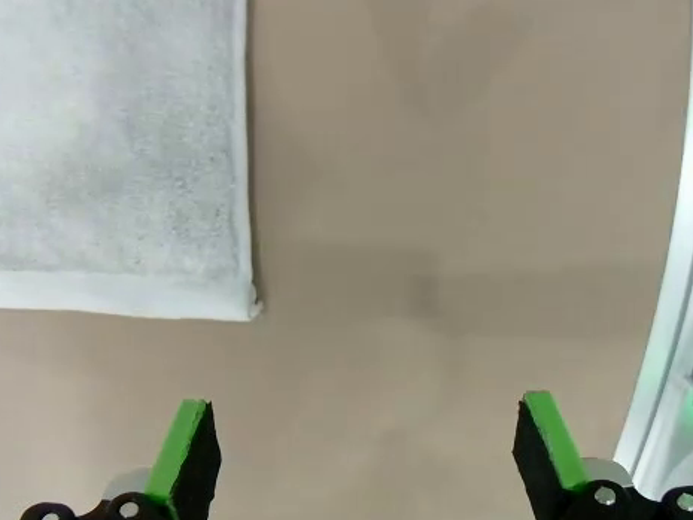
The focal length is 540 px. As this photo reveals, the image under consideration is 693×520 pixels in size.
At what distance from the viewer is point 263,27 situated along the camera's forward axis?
0.620ft

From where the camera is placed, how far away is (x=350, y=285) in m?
0.218

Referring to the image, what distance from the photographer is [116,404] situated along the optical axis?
0.243 m

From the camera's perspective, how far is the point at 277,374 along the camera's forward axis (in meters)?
0.232

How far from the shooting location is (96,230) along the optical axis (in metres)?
0.217

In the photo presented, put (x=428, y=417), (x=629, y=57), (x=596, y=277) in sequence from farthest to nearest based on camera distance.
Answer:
(x=428, y=417) > (x=596, y=277) > (x=629, y=57)

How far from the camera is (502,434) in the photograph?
23.7 cm

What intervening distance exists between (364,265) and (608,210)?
0.337 ft

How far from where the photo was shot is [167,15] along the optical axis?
7.43 inches

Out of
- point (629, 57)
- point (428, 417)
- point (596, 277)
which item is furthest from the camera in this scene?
point (428, 417)

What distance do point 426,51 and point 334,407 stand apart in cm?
15.5

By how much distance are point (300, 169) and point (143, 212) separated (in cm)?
6.8

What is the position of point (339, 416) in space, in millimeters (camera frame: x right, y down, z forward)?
(-4, 71, 237)

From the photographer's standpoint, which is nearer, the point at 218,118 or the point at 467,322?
the point at 218,118

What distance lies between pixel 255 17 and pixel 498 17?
0.298 ft

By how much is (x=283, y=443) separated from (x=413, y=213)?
123mm

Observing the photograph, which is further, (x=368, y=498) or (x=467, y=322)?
(x=368, y=498)

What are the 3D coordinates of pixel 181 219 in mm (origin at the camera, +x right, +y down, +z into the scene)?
(-67, -16, 213)

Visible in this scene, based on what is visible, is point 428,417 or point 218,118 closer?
point 218,118

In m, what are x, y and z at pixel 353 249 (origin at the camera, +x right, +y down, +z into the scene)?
(0.003, -0.004, 0.213)

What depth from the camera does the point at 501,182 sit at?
0.202 meters

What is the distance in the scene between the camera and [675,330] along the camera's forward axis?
0.361 metres

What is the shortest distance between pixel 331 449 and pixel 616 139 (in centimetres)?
18.5
